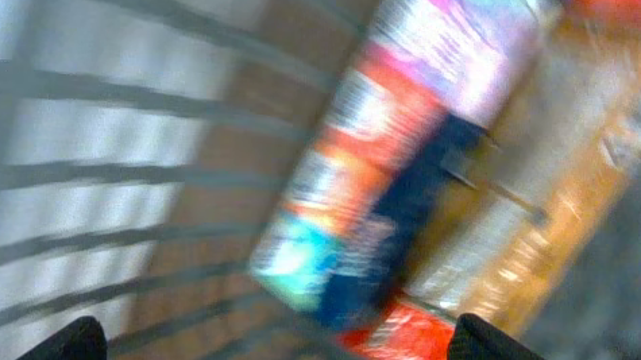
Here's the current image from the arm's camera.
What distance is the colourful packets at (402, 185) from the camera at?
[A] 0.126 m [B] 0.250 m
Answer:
[B]
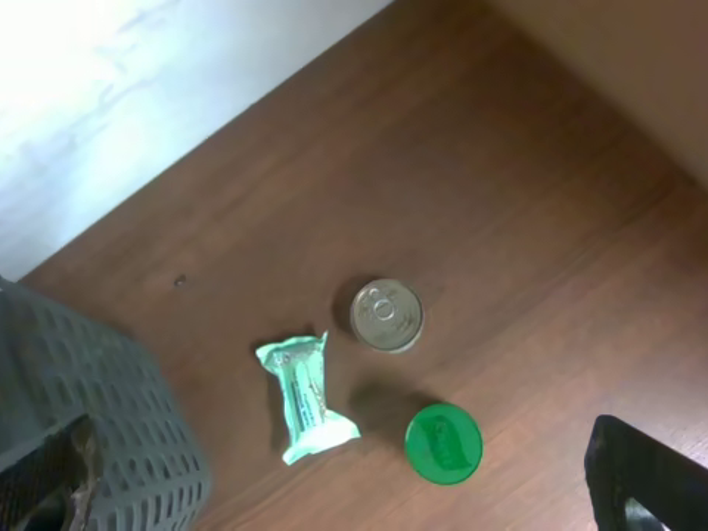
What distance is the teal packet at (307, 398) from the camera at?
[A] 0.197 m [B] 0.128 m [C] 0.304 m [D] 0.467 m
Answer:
[D]
